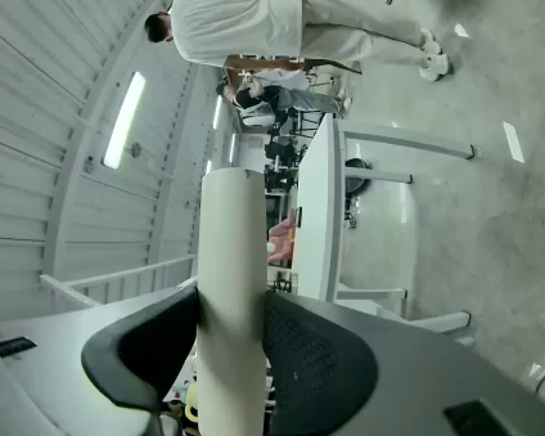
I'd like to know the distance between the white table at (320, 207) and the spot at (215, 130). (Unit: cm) Close to 465.4 centimetres.
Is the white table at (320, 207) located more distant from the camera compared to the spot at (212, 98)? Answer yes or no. No.
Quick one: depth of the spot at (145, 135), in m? I'd say 2.322 metres.
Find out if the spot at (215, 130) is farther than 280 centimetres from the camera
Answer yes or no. Yes.
